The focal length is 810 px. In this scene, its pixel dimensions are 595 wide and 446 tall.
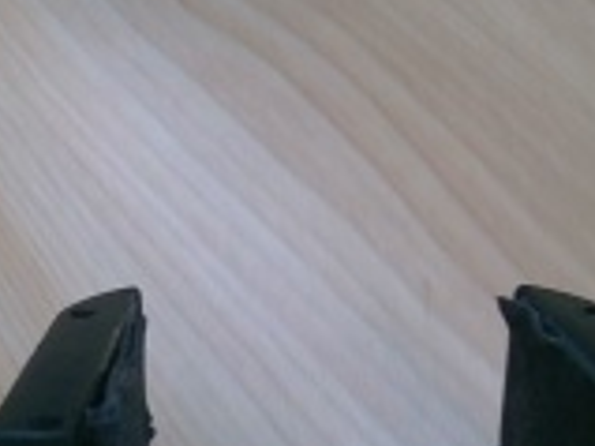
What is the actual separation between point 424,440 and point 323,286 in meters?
0.038

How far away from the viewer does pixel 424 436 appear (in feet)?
0.516

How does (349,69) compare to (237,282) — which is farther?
(349,69)

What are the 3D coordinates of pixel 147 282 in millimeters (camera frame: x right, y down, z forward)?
(-31, 12, 164)

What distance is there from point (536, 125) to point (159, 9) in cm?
10.0

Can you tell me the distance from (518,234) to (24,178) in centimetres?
11.2

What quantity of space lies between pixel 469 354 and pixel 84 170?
0.091 m

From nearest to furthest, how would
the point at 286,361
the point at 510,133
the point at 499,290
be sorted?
the point at 286,361, the point at 499,290, the point at 510,133

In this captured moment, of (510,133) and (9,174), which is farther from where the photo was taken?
(510,133)

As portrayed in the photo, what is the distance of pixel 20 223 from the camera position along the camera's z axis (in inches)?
6.55

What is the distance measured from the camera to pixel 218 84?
0.653 ft

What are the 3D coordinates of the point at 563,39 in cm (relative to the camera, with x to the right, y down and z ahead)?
(7.3, -5.0, 23.4)

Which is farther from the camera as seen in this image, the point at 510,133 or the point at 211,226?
the point at 510,133

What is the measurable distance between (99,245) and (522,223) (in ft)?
0.319

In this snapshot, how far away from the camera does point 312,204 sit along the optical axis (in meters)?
0.184

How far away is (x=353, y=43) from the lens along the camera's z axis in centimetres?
21.7

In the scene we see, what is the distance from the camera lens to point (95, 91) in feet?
0.623

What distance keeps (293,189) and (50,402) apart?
0.118 metres

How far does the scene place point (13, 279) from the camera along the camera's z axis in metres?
0.159

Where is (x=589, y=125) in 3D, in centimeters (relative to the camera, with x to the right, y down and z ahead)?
(7.5, -2.5, 21.7)

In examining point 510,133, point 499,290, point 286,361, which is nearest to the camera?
point 286,361

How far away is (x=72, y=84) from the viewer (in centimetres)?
19.0

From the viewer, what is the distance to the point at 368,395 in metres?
0.160
